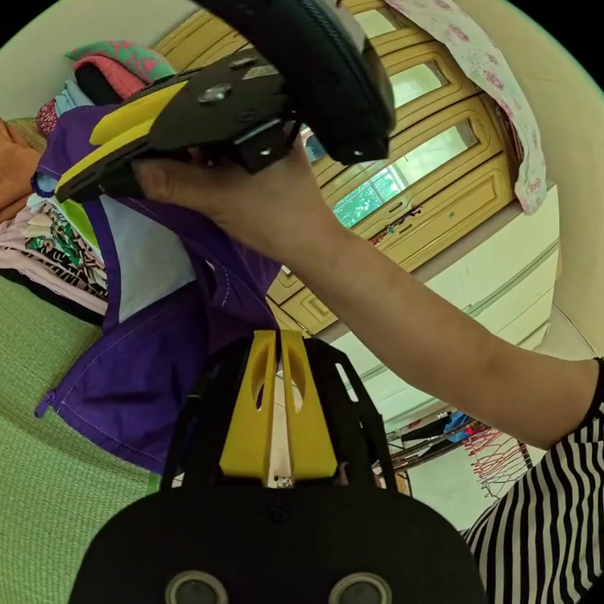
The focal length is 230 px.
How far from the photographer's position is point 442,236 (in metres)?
1.261

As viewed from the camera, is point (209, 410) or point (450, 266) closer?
point (209, 410)

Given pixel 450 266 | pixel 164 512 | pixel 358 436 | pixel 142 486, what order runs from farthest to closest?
pixel 450 266 → pixel 142 486 → pixel 358 436 → pixel 164 512

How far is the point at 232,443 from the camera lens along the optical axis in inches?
2.37

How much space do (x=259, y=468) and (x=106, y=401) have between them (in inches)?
13.23

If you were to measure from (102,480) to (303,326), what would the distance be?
1.478 meters

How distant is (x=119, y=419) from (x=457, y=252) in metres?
1.709

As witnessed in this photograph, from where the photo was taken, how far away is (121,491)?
0.176 m

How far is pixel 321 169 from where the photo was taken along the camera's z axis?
100.6 cm

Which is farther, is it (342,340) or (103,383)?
(342,340)

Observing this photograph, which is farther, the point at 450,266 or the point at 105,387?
the point at 450,266

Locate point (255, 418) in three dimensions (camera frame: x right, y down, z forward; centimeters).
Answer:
(-1.6, 4.0, 7.0)

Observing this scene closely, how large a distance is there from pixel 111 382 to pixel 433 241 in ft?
5.200

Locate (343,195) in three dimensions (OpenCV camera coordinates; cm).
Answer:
(21.4, -53.9, 109.6)

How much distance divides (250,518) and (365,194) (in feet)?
4.196

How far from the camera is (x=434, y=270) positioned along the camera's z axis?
1.329 meters

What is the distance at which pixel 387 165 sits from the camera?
3.353ft

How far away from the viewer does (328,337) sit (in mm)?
1572

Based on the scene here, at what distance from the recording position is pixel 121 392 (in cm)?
25.2

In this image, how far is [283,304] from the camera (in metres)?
1.502

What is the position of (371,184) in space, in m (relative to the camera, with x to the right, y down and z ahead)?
(0.361, -0.606, 1.077)

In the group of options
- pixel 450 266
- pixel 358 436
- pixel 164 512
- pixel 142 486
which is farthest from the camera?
pixel 450 266

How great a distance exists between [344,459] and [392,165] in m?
1.300
